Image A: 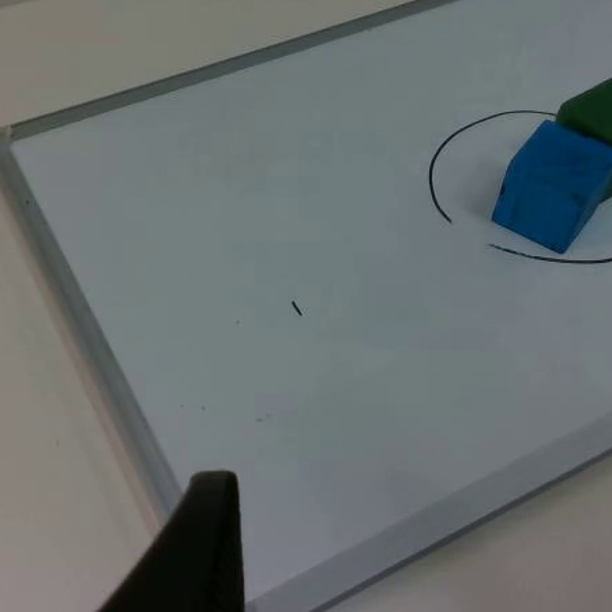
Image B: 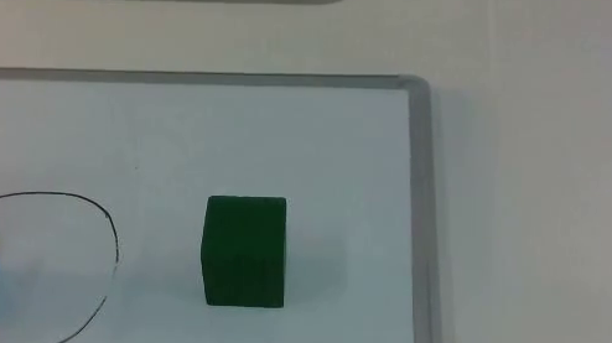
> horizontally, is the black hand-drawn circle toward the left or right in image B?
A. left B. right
A
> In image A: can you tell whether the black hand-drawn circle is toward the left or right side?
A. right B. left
A
